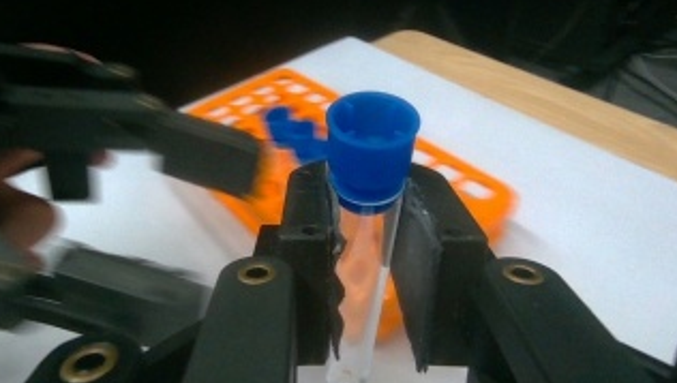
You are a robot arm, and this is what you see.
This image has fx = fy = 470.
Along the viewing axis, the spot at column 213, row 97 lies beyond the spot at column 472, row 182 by 10 centimetres.
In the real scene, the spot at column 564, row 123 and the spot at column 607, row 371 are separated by 43 centimetres, point to point.
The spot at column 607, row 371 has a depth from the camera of 6 centimetres.
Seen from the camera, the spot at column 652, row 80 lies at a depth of 159 centimetres.
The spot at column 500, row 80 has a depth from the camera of 50 centimetres.
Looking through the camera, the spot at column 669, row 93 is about 152 centimetres away.
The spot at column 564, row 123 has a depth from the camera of 44 centimetres.
